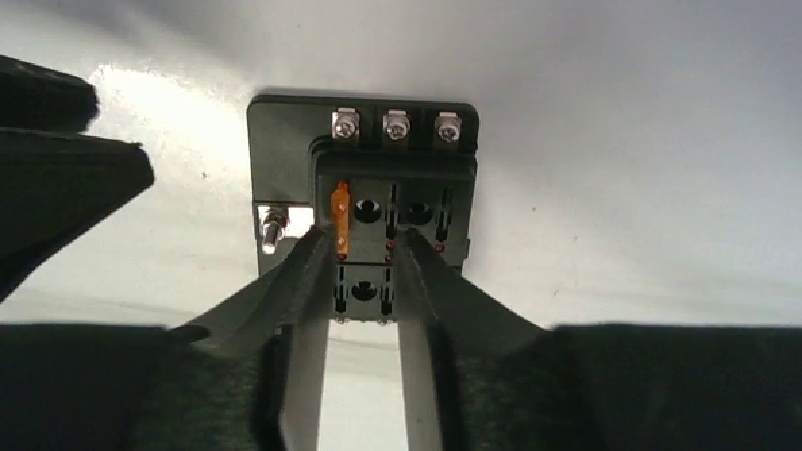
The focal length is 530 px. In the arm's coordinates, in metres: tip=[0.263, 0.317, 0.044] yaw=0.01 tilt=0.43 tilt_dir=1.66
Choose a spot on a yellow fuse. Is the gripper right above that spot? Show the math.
Yellow fuse: pixel (340, 193)
Going straight down, the gripper lands at: (356, 217)
Error right in the picture ~ -0.004 m
Error up in the picture ~ 0.009 m
Picture right, in the arm's axes = (cos(yaw), sin(yaw)) = (cos(0.01), sin(0.01)) = (1.000, 0.010)
Picture up, in the arm's axes = (-sin(yaw), cos(yaw)) = (-0.010, 1.000)
Move = error right * picture right + error up * picture up = -0.004 * (1.000, 0.010) + 0.009 * (-0.010, 1.000) = (-0.004, 0.009) m
New position = tip + move = (0.263, 0.317) + (-0.004, 0.009) = (0.259, 0.326) m
Distance to move = sqrt((-0.004)**2 + 0.009**2) = 0.010 m
Lined up (within 0.02 m)? 0.010 < 0.02, so yes
